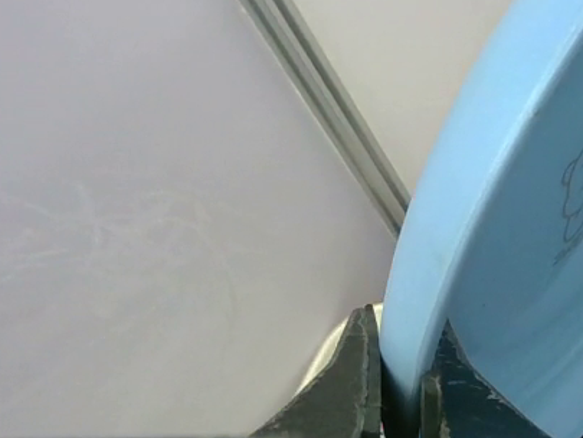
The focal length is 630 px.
<question>depth of pixel (64, 383)
I need it in cm. Number only.</question>
<answer>49.5</answer>
<question>I need the actual distance from pixel (64, 383) to pixel (562, 313), not the on-screen one. I need it in cm. Number only.</question>
<answer>40.4</answer>
<question>Of pixel (563, 107) and pixel (85, 12), which sits deeper in the scene?</question>
<answer>pixel (85, 12)</answer>
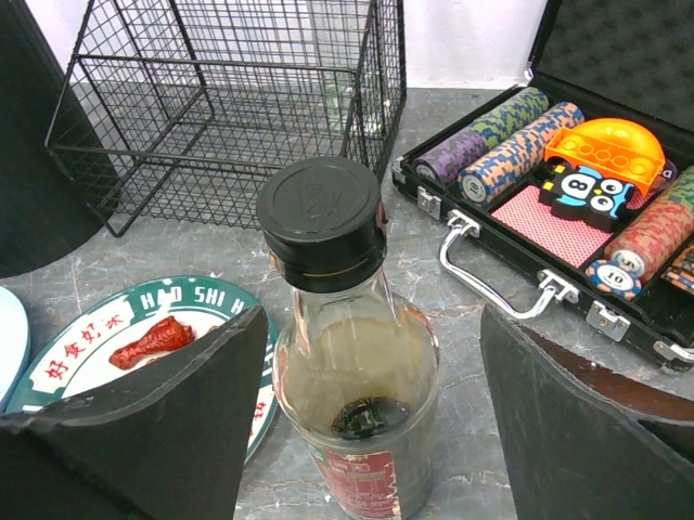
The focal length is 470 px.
<question>depth of pixel (475, 220)
I need it in cm. Number only.</question>
<answer>39.2</answer>
<question>I need the actual distance from pixel (511, 24) to pixel (657, 275), not the on-screen one. I need it in cm. Number only.</question>
<answer>35.1</answer>
<question>Of pixel (178, 212) and pixel (427, 238), which sits deeper in the scene?</question>
<answer>pixel (178, 212)</answer>
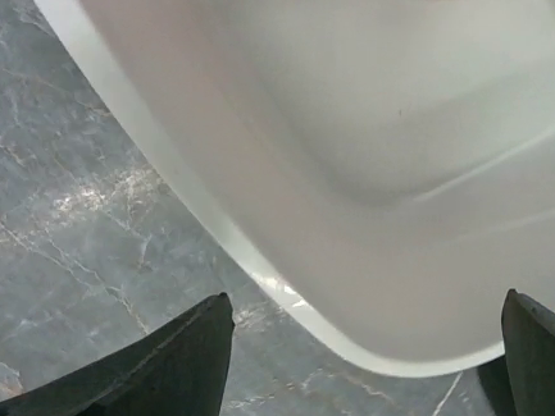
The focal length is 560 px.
<question>depth of pixel (349, 378)
I need it in cm. Number only.</question>
<answer>31.2</answer>
<question>I need the actual distance from pixel (30, 370) to pixel (349, 378), not the on-screen one. I need it in cm. Number only.</question>
<answer>15.9</answer>
<question>Of pixel (30, 370) and pixel (92, 39), which sits deeper in the scene?</question>
<answer>pixel (30, 370)</answer>
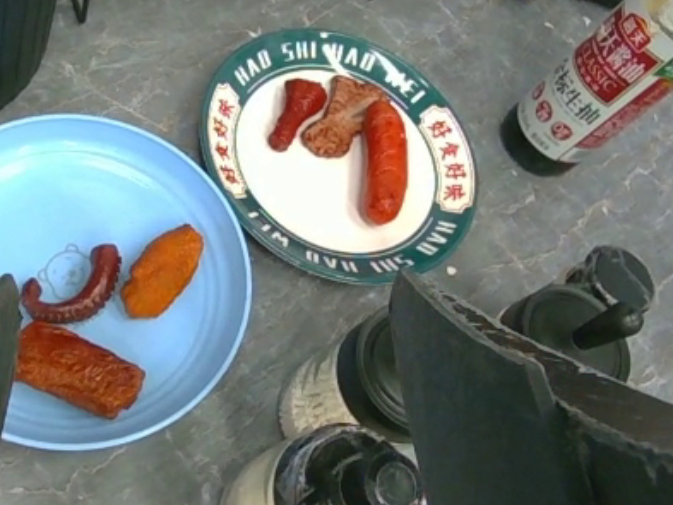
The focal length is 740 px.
<question>depth of pixel (283, 84)
I need it in cm. Number only.</question>
<answer>52.5</answer>
<question>I need the actual distance from pixel (468, 351) to pixel (202, 180), not the on-screen one. I need it in cm. Number only.</question>
<answer>35.6</answer>
<question>Of pixel (168, 433) and pixel (398, 91), which sits deeper in the scene?</question>
<answer>pixel (398, 91)</answer>
